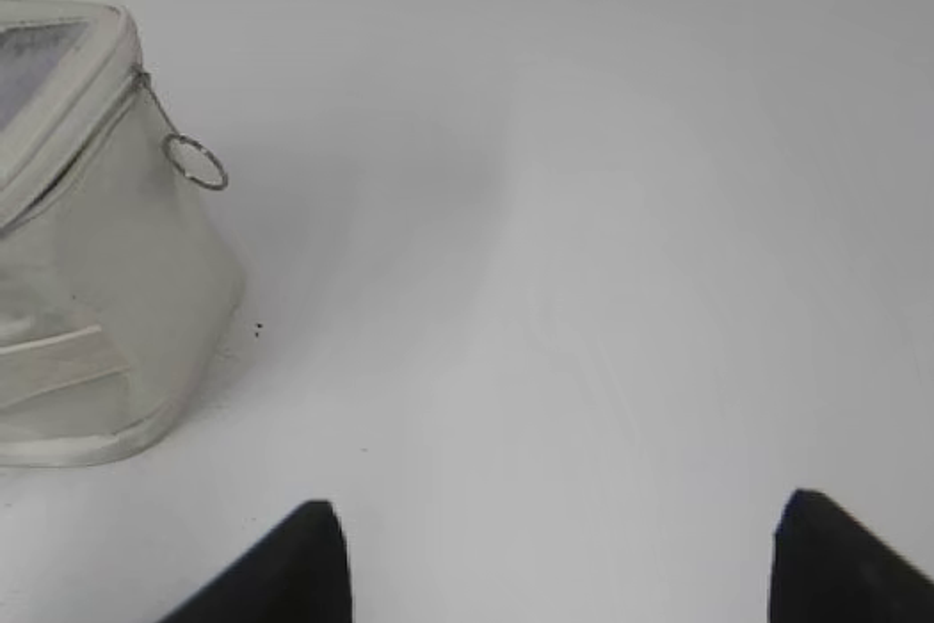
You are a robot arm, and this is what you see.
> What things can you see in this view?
A pale zippered bag with a metal ring, a whitish surface and two dark gripper tips
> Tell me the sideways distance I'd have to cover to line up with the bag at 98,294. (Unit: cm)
left: 17.3 cm
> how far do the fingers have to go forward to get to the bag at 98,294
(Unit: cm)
22.4 cm
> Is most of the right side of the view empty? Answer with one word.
Yes
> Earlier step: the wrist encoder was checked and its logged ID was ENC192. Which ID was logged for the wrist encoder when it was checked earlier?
ENC192
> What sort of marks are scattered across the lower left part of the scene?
There are a few tiny dark specks on the pale surface.
